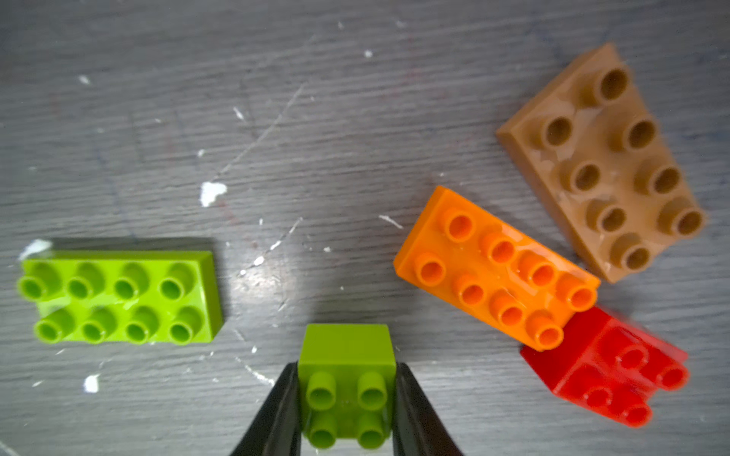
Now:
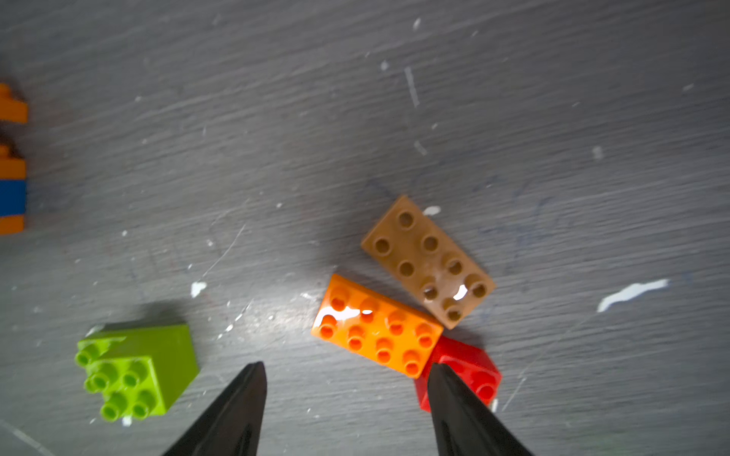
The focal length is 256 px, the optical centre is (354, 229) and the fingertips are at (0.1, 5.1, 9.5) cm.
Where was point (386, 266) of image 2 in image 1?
[534, 177]
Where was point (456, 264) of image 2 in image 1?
[665, 176]
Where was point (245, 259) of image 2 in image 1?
[297, 148]
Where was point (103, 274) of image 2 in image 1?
[47, 153]
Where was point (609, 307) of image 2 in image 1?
out of view
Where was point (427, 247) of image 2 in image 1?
[632, 140]
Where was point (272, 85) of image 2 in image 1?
out of view
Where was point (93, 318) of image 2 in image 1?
[31, 229]
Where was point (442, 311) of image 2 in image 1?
[610, 254]
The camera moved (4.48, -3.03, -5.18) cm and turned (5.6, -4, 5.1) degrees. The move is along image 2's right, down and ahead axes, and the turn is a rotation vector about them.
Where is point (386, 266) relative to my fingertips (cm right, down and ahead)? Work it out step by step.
Match in image 1: (534, 177)
Lens distortion: small
Without the rotation = (534, 177) rotated by (-5.6, 4, -5.1) degrees = (554, 184)
Parallax in x = 554 - 386 = 168 px
Pixels from centre = 554 - 354 = 200 px
Depth = (focal length * move right - pixels from centre * move ahead) / parallax = (256 * 4.48 - 200 * (-5.18)) / 168 = (1146.88 - (-1036)) / 168 = 2182.88 / 168 = 13.0 cm
Right of the camera ≈ 1.6 cm
Down from the camera ≈ 1.7 cm
From the fingertips = (right, down, depth) - fingertips = (1.6, 1.7, 13.0) - (0.1, 5.1, 9.5) = (1.5, -3.4, 3.5) cm
Between the fingers? no
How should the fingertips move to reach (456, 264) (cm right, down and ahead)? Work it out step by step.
Match in image 1: (665, 176)
Lens distortion: small
Without the rotation = (665, 176) rotated by (-5.6, 4, -5.1) degrees = (700, 168)
Parallax in x = 700 - 456 = 244 px
Pixels from centre = 700 - 354 = 346 px
Depth = (focal length * move right - pixels from centre * move ahead) / parallax = (256 * 4.48 - 346 * (-5.18)) / 244 = (1146.88 - (-1792.28)) / 244 = 2939.16 / 244 = 12.0 cm
Right of the camera = (x - centre x) * depth / focal length = (456 - 354) * 12.0 / 256 = 4.8 cm
Down from the camera = (y - centre y) * depth / focal length = (264 - 229) * 12.0 / 256 = 1.6 cm
From the fingertips = (right, down, depth) - fingertips = (4.8, 1.6, 12.0) - (0.1, 5.1, 9.5) = (4.7, -3.5, 2.5) cm
Between the fingers? no
